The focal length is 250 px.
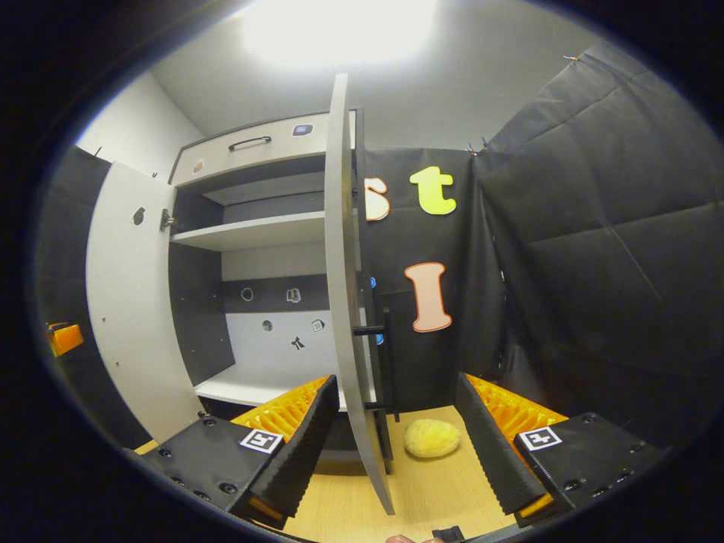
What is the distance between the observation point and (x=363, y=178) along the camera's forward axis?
439mm

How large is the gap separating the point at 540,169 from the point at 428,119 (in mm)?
907

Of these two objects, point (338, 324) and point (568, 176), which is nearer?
point (338, 324)

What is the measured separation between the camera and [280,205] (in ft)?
2.196

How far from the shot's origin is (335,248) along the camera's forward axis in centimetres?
16.4

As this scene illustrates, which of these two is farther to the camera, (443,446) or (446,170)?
(446,170)

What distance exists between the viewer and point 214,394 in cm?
51.3

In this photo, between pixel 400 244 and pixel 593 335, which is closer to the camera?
pixel 593 335

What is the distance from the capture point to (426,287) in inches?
37.86

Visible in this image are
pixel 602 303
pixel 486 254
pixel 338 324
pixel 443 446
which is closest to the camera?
pixel 338 324

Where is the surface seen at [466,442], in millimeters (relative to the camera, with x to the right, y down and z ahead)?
(318, 646, 547)

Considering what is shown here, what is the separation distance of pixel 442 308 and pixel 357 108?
88.4cm

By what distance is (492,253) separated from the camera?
94.6 cm

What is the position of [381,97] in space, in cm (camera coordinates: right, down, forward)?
(6.7, -127.1, 116.4)

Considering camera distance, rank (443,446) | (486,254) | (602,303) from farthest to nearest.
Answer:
(486,254), (443,446), (602,303)

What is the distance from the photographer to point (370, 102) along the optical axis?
1149 mm

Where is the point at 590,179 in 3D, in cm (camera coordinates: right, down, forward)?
(56.7, -28.0, 35.9)

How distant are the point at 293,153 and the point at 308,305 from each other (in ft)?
1.350

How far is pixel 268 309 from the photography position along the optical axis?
59.6 centimetres

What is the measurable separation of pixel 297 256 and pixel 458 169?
0.966 m

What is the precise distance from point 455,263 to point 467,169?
0.588 m

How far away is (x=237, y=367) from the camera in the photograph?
565 mm

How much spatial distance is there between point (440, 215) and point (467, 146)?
577 mm
